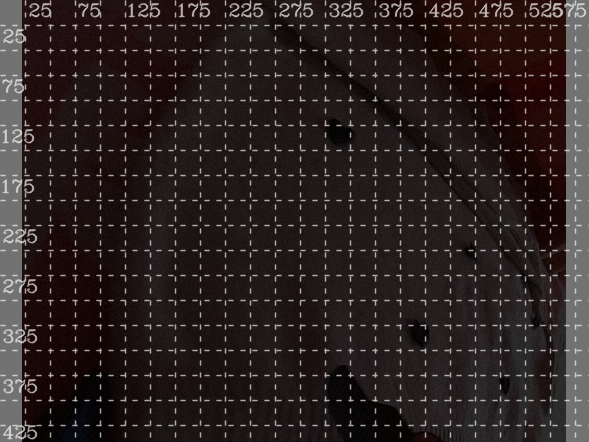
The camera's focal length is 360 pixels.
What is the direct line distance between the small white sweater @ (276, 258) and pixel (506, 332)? 257mm
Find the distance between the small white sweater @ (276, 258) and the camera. 159mm
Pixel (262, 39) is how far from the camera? 235mm
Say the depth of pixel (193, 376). 116mm
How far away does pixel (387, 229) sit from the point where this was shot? 223mm
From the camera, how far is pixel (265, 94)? 206mm
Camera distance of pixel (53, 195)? 128mm
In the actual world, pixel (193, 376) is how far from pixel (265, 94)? 161mm
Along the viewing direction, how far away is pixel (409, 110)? 284mm
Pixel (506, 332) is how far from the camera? 284mm
